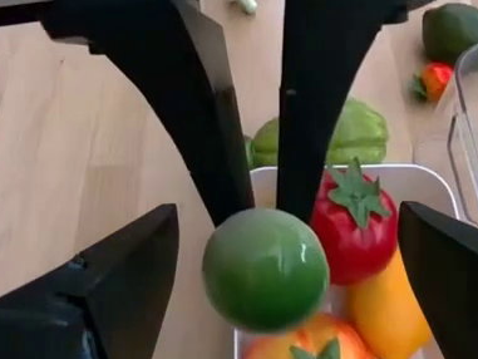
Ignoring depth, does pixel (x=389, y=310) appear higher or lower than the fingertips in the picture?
Lower.
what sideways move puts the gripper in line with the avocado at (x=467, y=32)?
18.4cm right.
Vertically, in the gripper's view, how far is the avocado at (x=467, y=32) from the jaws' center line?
3.4cm up.
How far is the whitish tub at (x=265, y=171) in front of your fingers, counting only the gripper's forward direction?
14.4cm.
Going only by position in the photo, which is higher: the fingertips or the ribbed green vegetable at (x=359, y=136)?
The ribbed green vegetable at (x=359, y=136).
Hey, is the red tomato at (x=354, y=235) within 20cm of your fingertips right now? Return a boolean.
True
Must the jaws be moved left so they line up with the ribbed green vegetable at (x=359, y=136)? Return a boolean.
False
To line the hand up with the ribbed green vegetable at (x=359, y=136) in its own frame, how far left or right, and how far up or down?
7.2cm right; 3.4cm down.
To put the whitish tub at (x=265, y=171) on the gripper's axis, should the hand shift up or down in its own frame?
Down.
